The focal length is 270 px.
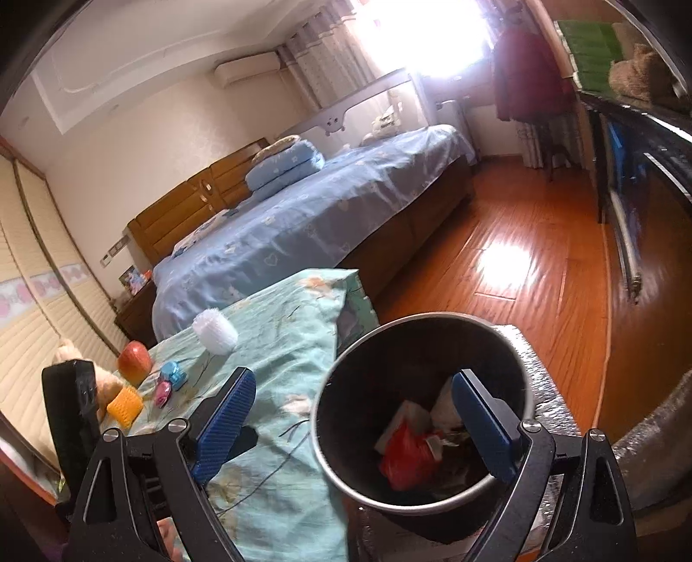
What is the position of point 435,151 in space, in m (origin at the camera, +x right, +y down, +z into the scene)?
(0.420, -0.728, 1.142)

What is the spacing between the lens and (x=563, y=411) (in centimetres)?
30.2

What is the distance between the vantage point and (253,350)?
1.101 feet

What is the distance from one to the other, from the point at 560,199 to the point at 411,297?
3.733 feet

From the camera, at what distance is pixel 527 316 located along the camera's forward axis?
725mm

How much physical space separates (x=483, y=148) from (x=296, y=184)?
1.71 m

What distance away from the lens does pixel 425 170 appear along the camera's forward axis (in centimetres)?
110.4

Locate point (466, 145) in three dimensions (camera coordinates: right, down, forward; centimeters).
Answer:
(70.2, -92.7, 132.8)

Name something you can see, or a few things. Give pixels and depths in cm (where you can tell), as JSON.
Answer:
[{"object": "dark trash bin", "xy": [359, 372], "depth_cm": 28.9}, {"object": "yellow brush", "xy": [124, 406]}, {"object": "white fluffy roll", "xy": [214, 331], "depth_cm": 34.1}, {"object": "blue bed", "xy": [302, 207], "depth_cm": 78.9}, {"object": "teal floral cloth", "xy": [280, 337], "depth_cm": 32.9}, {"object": "dark cabinet", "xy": [640, 172]}]

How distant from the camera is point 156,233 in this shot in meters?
1.96

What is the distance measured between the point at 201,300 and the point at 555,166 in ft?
7.74

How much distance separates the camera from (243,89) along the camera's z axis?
2235 mm

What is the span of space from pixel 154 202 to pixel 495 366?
9.371 feet

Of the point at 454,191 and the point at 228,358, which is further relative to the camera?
the point at 454,191

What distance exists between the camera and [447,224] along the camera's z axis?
1377 mm

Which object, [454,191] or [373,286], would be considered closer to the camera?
[373,286]

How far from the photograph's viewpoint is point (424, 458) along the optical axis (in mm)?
248

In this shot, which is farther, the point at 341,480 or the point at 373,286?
the point at 373,286
